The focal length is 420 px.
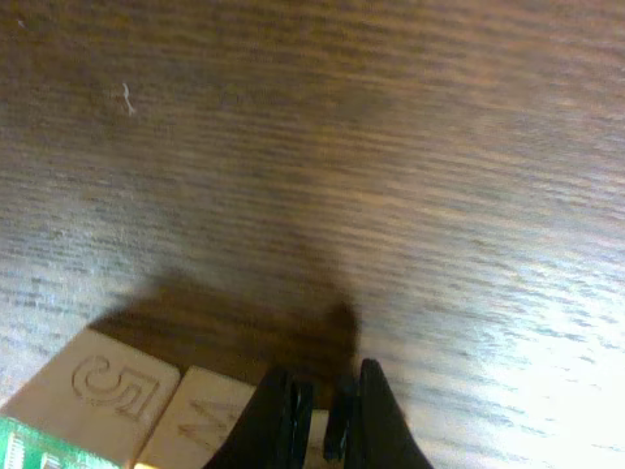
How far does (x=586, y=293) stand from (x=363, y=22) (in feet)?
0.23

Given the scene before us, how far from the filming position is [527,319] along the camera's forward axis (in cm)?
9.4

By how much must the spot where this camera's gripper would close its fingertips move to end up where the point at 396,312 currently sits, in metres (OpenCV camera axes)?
(0.023, -0.017, 0.003)

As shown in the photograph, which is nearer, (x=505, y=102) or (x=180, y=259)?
(x=505, y=102)

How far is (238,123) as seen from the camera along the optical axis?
85 mm

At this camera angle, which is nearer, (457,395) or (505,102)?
(505,102)

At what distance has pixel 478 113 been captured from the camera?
0.08 metres

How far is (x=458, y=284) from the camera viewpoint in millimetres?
93

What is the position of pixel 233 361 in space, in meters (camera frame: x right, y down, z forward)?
(-0.021, 0.033, 0.110)

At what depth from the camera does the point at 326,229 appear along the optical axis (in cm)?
9.2

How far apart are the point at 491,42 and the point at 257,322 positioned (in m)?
0.08

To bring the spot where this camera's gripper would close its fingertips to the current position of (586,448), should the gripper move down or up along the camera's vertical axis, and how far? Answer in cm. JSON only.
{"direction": "down", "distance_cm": 1.8}

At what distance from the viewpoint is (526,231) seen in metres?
0.09

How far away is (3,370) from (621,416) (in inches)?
6.63

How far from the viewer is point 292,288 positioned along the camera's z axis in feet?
0.32

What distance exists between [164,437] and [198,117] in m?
0.07

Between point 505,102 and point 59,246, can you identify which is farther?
point 59,246

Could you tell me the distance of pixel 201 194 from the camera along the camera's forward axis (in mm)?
92

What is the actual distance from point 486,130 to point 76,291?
4.10 inches

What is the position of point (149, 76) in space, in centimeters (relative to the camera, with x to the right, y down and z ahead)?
(-3.3, -3.2, 8.3)

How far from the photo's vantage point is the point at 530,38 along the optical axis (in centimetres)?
7.3

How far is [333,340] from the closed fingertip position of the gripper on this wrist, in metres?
0.01

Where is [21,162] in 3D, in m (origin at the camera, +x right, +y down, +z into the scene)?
(-0.067, -0.017, 0.094)

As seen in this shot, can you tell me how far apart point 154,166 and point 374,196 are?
0.05 m

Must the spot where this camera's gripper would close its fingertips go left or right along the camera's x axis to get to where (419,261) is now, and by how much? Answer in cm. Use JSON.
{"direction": "right", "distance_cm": 2.7}
